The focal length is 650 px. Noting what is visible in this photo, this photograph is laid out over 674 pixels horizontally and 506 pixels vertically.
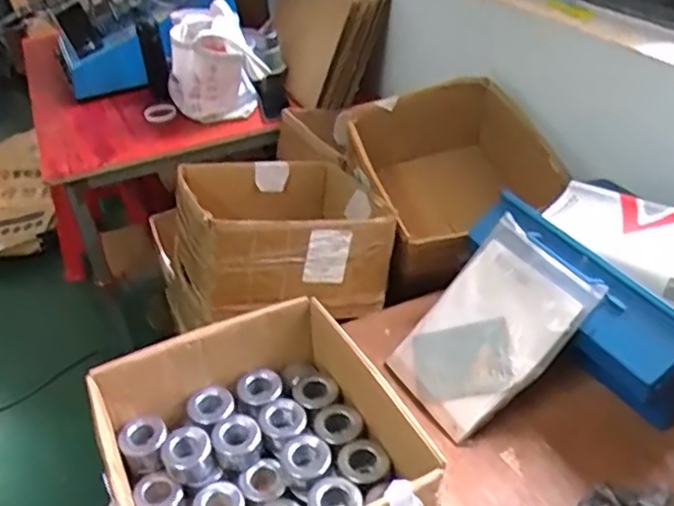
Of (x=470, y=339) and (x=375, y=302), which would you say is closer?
(x=470, y=339)

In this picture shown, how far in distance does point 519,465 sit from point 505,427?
5.9 centimetres

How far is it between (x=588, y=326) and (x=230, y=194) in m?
0.711

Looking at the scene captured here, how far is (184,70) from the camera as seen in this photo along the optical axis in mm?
1569

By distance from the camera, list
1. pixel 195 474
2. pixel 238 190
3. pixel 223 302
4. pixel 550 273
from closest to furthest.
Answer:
pixel 195 474 → pixel 550 273 → pixel 223 302 → pixel 238 190

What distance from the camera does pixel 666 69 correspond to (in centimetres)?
96.5

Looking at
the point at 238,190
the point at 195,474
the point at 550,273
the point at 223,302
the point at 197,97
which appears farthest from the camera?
the point at 197,97

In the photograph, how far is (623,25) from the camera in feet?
3.370

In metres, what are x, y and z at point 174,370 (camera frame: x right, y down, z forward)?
(-0.215, 0.155, 0.834)

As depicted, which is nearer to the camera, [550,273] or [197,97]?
[550,273]

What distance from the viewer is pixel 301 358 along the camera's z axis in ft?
3.014

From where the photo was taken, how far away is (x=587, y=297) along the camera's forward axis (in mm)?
846

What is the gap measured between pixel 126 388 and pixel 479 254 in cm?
53.5

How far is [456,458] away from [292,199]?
0.643m

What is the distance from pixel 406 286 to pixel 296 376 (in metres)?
0.279

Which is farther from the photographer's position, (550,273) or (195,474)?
(550,273)

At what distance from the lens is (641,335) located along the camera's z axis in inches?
32.15

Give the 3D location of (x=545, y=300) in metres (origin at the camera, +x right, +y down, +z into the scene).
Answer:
(0.275, 0.063, 0.878)

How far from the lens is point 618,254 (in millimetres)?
900

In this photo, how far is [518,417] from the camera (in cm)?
91.0

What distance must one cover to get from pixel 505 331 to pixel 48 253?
1.913 m

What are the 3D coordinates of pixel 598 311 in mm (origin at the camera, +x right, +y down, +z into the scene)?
(331, 75, 845)

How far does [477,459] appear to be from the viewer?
34.19 inches
